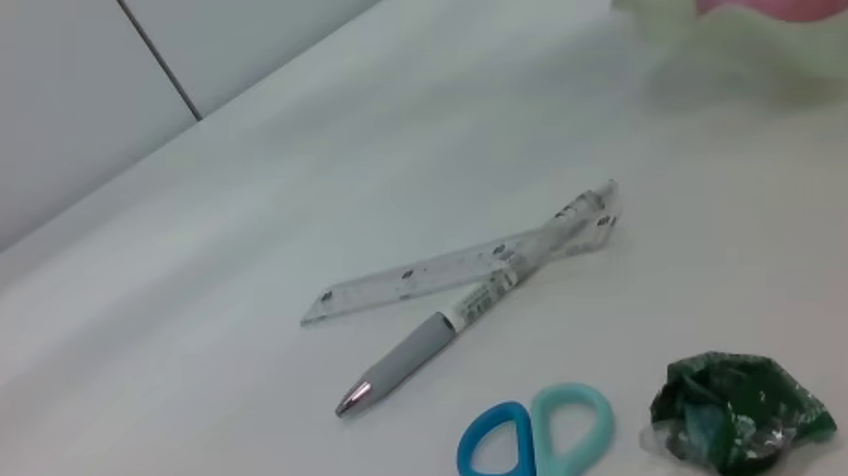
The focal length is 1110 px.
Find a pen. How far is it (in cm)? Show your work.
Position in the image: (443, 325)
Edges: (337, 415), (614, 183)
Apparent size = sqrt((614 - 337)**2 + (415 - 183)**2) = 361 px
Physical size ~ 14.8 cm
Distance = focal length * physical size / apparent size = 1110 * 14.8 / 361 = 45.5 cm
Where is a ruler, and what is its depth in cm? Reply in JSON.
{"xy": [465, 266], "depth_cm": 47.3}
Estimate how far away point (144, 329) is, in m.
0.583
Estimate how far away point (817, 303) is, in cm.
35.4
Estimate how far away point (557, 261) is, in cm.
44.6
